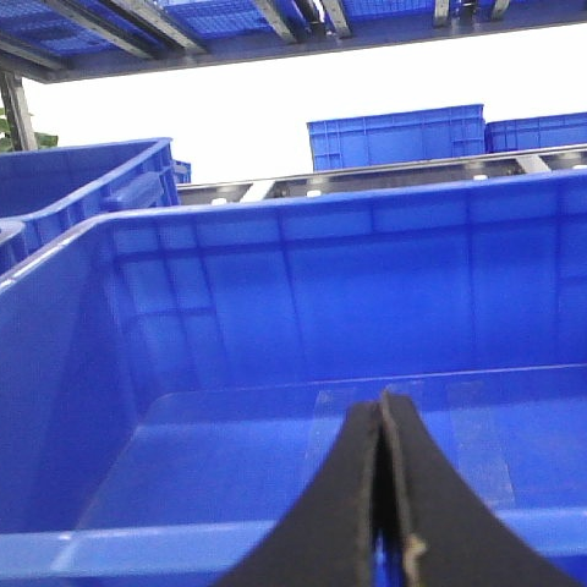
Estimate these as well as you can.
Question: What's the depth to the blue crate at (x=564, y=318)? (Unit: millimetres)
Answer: 468

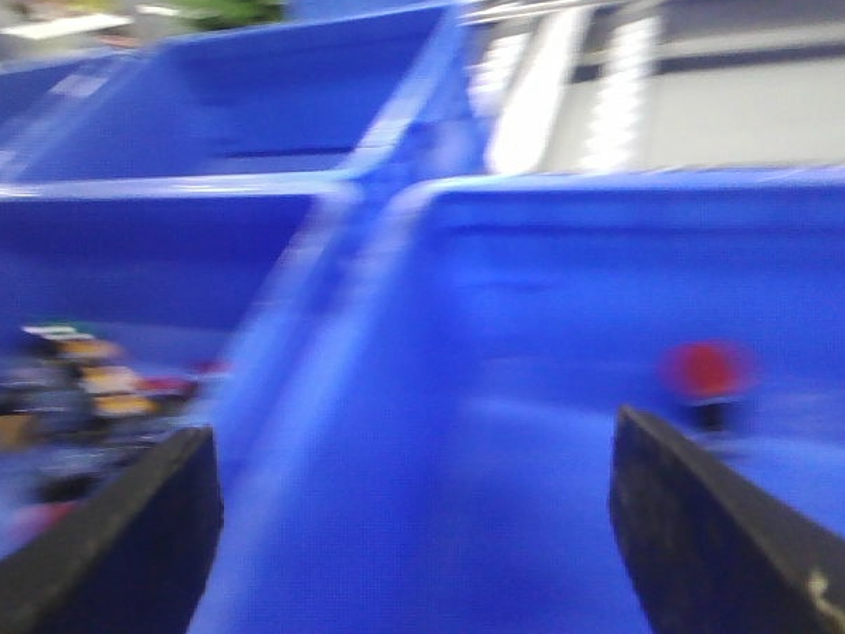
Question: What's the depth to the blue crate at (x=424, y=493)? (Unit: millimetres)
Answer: 423

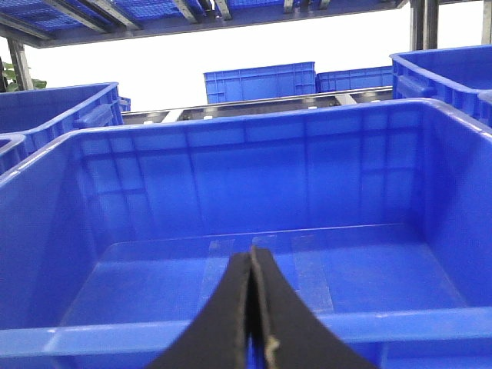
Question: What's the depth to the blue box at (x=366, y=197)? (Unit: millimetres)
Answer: 470

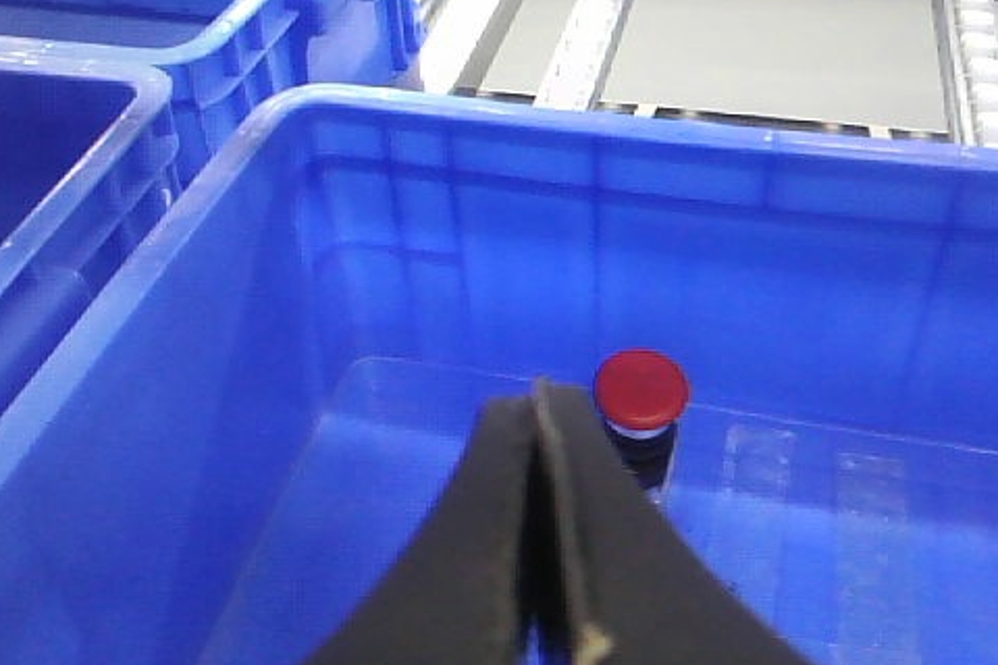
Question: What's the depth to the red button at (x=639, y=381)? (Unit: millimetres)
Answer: 423

